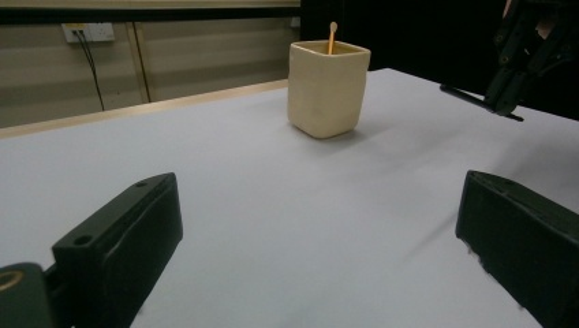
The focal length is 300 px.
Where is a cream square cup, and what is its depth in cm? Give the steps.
Location: (327, 79)
Edges: (325, 137), (329, 55)
Size in pixels = √((329 - 325)² + (137 - 55)²) = 82 px
Actual size ≈ 10.2 cm
Depth = focal length · actual size / size in pixels = 300 · 10.2 / 82 = 37.3 cm
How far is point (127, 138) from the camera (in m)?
0.369
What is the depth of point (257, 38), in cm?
171.6
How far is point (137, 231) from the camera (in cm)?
6.7
